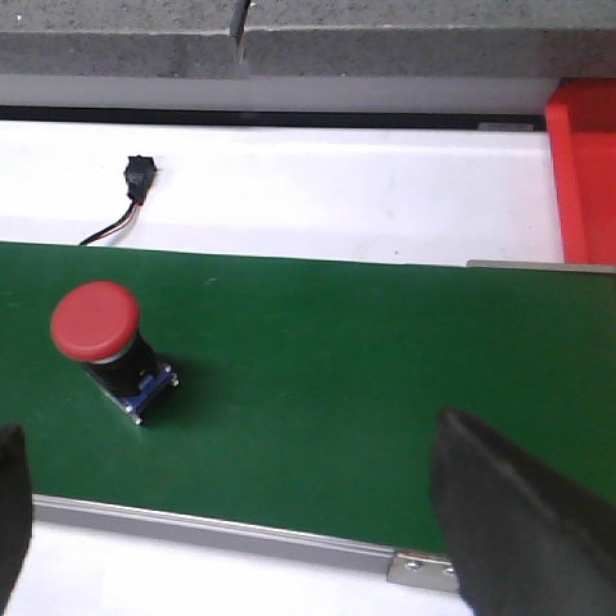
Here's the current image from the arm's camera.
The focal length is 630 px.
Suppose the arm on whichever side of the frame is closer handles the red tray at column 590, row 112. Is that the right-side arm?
yes

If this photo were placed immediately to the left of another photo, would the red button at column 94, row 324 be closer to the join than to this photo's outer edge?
no

